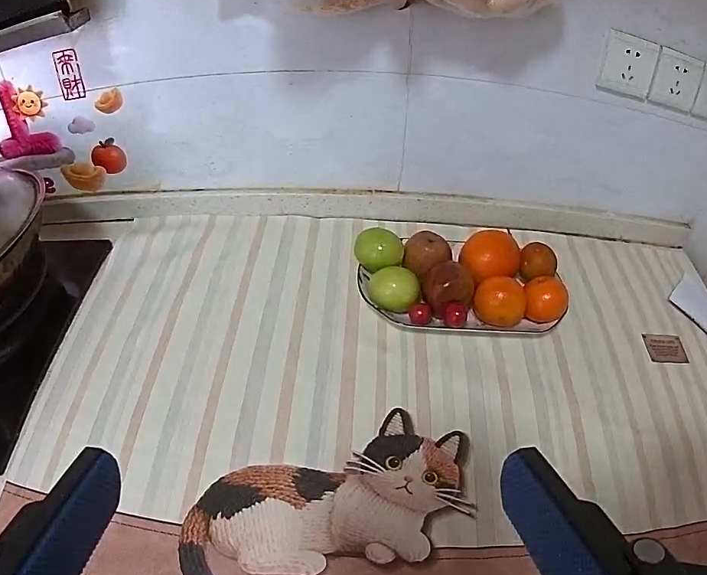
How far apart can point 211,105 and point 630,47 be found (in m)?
0.586

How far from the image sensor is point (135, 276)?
2.021 ft

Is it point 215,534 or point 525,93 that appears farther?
point 525,93

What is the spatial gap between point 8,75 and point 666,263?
3.632 ft

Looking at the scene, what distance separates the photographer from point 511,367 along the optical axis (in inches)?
20.84

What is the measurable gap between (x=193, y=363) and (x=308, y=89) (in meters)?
0.379

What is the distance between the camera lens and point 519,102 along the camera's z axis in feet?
1.919

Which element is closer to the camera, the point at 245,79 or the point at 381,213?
the point at 245,79

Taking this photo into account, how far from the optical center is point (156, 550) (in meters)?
0.360

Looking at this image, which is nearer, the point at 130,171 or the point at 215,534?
the point at 215,534

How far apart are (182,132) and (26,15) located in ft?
0.956

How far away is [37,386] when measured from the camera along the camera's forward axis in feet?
1.563

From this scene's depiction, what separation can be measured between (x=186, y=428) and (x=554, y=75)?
0.631 metres

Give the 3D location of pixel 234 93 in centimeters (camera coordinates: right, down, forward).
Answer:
(-15.5, -26.4, 58.4)

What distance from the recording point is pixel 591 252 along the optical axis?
0.690 m

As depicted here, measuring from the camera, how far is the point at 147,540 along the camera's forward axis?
1.201ft

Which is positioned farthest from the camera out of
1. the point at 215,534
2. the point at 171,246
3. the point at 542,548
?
the point at 171,246

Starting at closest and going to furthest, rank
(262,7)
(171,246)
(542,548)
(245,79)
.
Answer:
1. (542,548)
2. (262,7)
3. (245,79)
4. (171,246)

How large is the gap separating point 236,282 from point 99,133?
324 millimetres

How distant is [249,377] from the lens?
0.510 metres

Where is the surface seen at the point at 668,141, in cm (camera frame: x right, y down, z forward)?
(49.9, -23.3, 59.5)

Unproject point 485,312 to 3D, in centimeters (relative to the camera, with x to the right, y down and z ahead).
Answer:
(15.5, 2.8, 53.8)

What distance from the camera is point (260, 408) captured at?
48.2 cm
